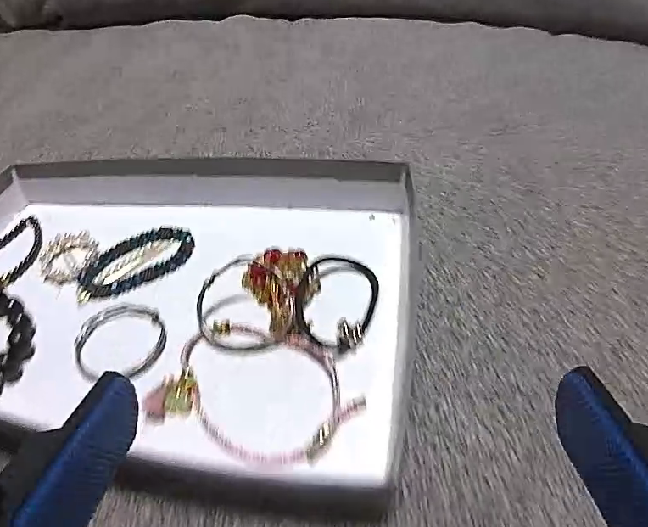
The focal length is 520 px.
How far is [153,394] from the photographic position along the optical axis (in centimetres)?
22.7

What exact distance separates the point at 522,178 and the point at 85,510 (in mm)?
337

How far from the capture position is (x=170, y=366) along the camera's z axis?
0.241 m

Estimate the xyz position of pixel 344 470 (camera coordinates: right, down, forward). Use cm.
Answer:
(0.8, 8.2, 19.6)

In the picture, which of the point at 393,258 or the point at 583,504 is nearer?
the point at 583,504

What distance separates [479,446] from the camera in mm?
200

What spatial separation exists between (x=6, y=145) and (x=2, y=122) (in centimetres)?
6.8

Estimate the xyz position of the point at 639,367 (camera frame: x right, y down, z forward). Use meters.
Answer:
(0.153, 0.053, 0.218)

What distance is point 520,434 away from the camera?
20.1cm

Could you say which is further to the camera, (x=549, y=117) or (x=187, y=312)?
(x=549, y=117)

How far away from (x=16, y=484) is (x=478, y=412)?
187 millimetres

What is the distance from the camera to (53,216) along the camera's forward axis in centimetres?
33.9

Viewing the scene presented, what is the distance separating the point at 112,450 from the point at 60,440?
1.8 cm

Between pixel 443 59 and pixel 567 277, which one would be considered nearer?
pixel 567 277

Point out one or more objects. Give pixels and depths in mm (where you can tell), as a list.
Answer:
- teal bead bracelet [136,260]
- silver bangle [121,341]
- pink bracelet [264,407]
- shallow white tray [213,171]: 316 mm

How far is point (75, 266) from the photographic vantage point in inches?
11.69

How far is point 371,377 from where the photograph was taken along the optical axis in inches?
9.05

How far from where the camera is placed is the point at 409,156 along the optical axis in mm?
373
